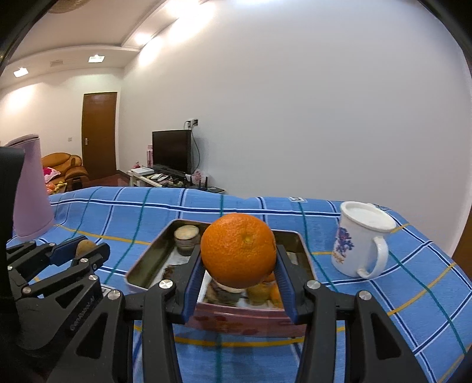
farther one between the big orange and the white printed mug = the white printed mug
the big orange width, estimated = 44 mm
